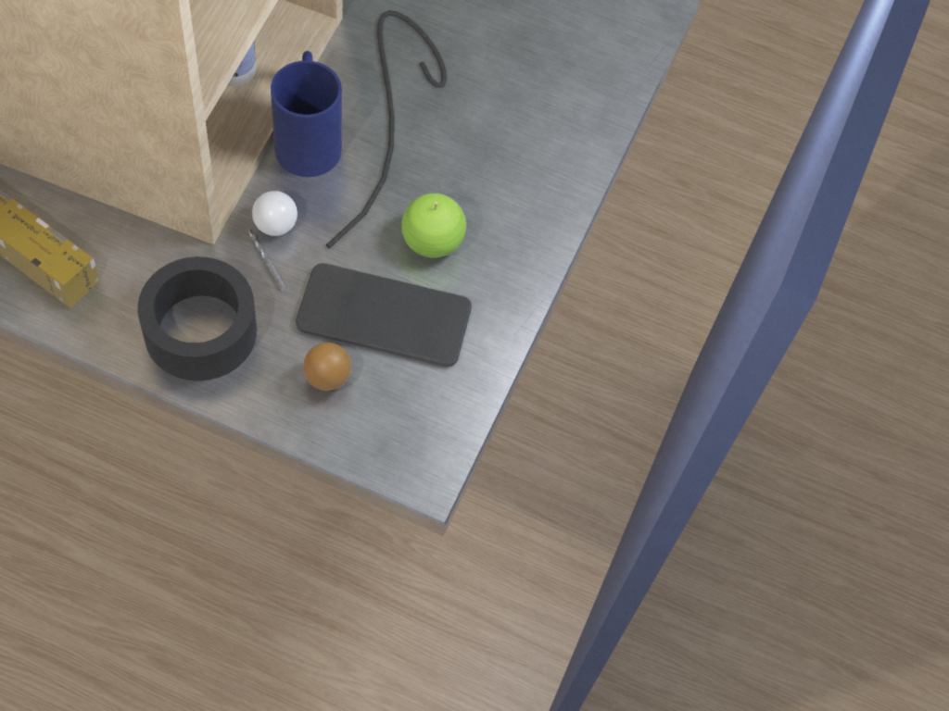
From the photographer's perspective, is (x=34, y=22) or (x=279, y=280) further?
(x=279, y=280)

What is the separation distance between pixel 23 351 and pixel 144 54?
111.7cm

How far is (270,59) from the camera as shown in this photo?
1500 millimetres

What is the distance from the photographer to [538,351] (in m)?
2.263

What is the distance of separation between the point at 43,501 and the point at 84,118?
93.1 centimetres

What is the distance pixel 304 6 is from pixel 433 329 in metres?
0.402

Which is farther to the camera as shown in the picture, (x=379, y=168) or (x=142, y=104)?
(x=379, y=168)

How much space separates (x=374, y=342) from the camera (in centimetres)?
136.5

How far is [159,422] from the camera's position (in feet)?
7.073

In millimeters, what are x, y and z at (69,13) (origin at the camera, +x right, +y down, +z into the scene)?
(-324, -274, 1170)

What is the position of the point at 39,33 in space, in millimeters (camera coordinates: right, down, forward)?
(-361, -267, 1212)

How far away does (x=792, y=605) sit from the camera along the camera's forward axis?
210.2 centimetres

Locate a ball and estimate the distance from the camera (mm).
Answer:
[274, 213], 1385 mm

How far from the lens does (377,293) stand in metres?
1.389

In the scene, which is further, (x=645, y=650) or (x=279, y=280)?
(x=645, y=650)

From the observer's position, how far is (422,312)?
1.383 meters

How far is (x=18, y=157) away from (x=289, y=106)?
266 millimetres

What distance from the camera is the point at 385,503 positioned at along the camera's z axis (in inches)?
51.60
